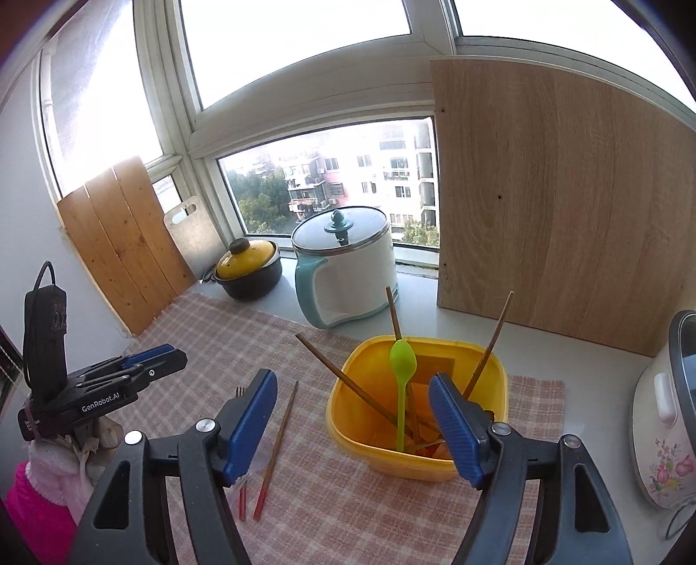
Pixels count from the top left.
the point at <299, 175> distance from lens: 59.5 cm
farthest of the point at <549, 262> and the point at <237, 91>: the point at <237, 91>
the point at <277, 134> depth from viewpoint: 48.3 cm
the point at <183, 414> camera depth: 37.4 cm
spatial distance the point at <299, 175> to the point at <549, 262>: 56.3 cm
